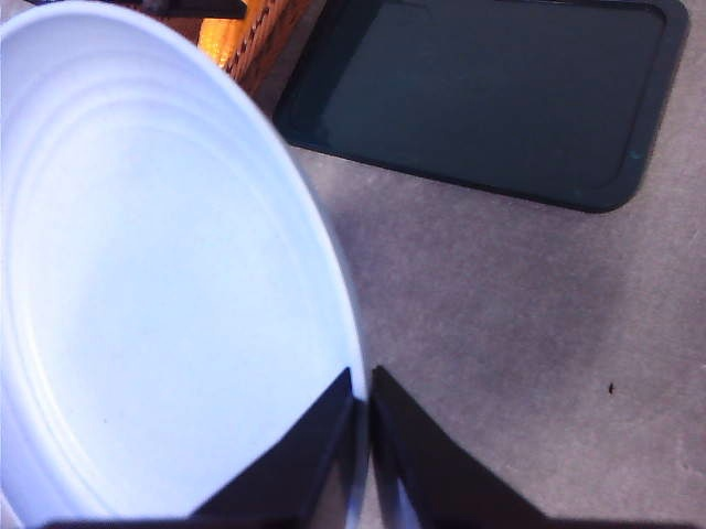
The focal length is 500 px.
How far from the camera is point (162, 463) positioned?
170 mm

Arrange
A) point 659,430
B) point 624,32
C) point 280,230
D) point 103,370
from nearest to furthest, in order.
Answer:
point 280,230 → point 103,370 → point 659,430 → point 624,32

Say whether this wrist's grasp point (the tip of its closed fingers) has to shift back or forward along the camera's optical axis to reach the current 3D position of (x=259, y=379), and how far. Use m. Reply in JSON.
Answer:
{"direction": "forward", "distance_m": 0.022}

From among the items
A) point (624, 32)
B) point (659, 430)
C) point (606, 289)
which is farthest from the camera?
point (624, 32)

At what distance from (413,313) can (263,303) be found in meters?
0.186

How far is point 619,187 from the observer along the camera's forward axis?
0.979 ft

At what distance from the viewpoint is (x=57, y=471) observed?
0.192m

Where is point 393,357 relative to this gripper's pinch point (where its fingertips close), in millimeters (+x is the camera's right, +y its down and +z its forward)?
(19, 30, 187)

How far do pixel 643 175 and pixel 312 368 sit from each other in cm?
25.8

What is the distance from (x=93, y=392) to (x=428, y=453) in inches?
5.94

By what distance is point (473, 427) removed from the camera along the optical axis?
283 millimetres

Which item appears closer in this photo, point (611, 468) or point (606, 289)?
point (611, 468)

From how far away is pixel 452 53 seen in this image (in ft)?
1.210

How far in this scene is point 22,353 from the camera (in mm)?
190

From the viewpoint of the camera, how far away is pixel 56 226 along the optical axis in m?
0.176

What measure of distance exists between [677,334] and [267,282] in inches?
9.33

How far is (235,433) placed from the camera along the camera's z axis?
15.2 cm

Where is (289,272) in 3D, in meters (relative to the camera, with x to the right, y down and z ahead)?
(-0.019, 0.003, 0.134)

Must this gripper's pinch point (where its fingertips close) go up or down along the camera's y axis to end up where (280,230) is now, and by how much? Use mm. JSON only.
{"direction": "up", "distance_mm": 38}

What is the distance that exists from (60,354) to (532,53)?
1.100 ft

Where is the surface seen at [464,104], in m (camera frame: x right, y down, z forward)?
(0.073, -0.112, 0.351)

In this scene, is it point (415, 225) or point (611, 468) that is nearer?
point (611, 468)

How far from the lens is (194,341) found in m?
0.157

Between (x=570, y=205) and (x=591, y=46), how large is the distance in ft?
0.388

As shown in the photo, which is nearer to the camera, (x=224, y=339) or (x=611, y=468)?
(x=224, y=339)

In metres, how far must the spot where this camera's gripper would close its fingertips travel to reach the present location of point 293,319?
0.027

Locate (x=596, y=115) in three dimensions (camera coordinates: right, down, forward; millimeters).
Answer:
(150, -95, 319)
